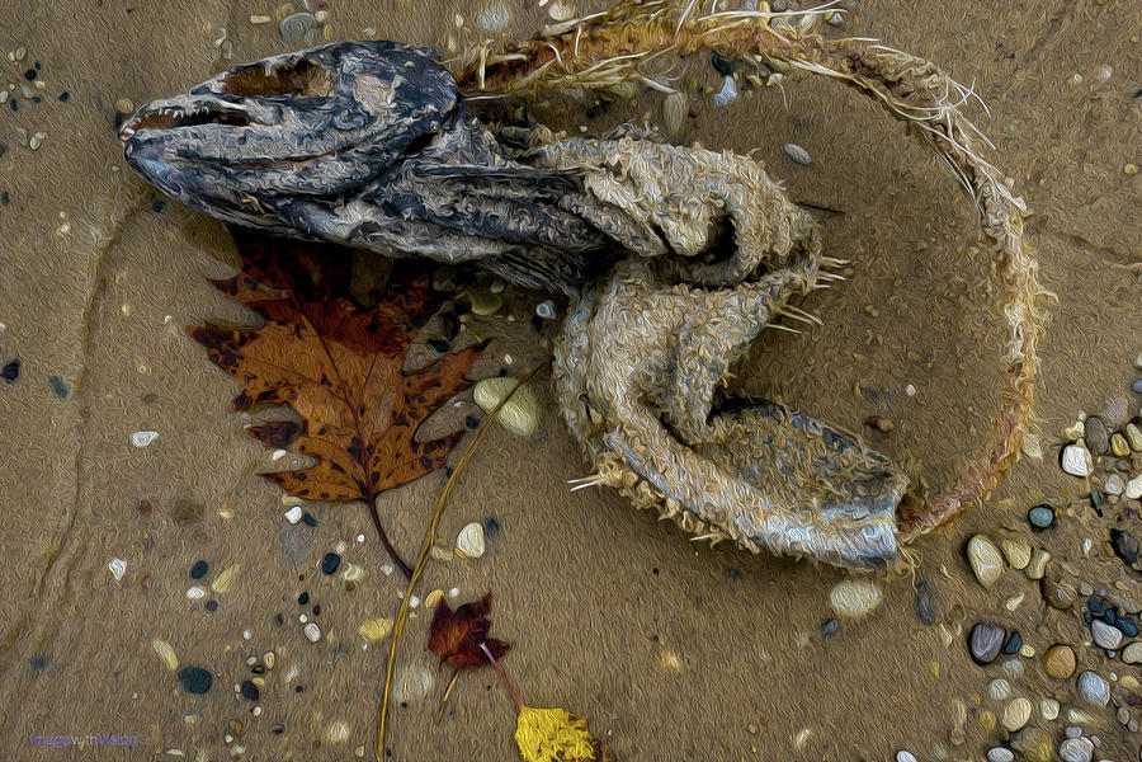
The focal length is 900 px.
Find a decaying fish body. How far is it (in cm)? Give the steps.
Location: (590, 245)
Edge pixels: (210, 80), (990, 480)
Apparent span = √((990 - 210)² + (480 - 80)²) = 877 px
Physical span ≈ 35.9 cm
Depth = focal length · physical span / apparent span = 900 · 35.9 / 877 = 36.8 cm
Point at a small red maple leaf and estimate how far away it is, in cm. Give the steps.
Location: (463, 634)
Edge pixels: (432, 625), (510, 647)
Apparent span = √((510 - 432)² + (647 - 625)²) = 81 px
Physical span ≈ 3.6 cm
Depth = focal length · physical span / apparent span = 900 · 3.6 / 81 = 40.0 cm
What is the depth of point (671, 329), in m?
0.37
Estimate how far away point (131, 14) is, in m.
0.41
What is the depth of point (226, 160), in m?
0.36
